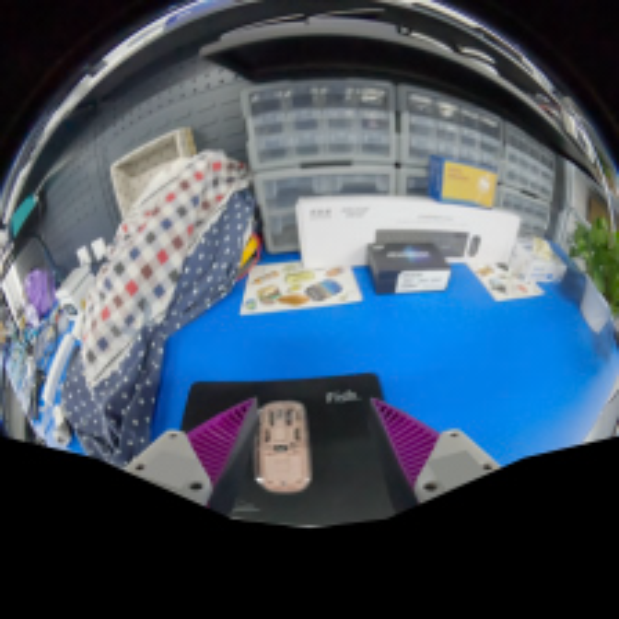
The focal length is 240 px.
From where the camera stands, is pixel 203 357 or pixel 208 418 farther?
pixel 203 357

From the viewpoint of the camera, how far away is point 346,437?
0.24 meters

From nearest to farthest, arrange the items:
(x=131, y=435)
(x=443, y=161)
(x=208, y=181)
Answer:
(x=131, y=435) < (x=443, y=161) < (x=208, y=181)

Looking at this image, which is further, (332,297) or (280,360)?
(332,297)

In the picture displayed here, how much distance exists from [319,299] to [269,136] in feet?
1.07

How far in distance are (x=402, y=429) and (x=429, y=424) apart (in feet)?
0.58

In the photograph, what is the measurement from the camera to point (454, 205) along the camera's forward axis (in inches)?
15.11

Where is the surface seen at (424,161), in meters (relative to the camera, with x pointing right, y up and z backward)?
(0.233, 0.300, -0.385)

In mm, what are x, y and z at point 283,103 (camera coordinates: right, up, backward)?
(-49, 374, -316)

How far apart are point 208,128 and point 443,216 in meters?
0.60

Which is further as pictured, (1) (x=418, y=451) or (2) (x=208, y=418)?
(2) (x=208, y=418)

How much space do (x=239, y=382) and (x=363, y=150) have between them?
458mm

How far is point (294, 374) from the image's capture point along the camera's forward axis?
0.32 m

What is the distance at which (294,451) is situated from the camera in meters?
0.22

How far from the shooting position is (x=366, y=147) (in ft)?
1.25

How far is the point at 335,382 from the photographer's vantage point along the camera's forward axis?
29.9 centimetres

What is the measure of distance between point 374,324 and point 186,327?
0.33m

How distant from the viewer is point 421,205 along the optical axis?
1.290 feet

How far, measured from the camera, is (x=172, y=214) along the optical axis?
1.119ft

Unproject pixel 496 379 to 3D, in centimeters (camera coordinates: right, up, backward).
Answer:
(27.2, -10.4, -26.1)

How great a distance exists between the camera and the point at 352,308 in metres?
0.40

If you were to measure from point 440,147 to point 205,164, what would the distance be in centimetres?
48.0

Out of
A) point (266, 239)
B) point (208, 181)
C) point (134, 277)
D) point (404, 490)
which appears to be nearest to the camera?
point (404, 490)
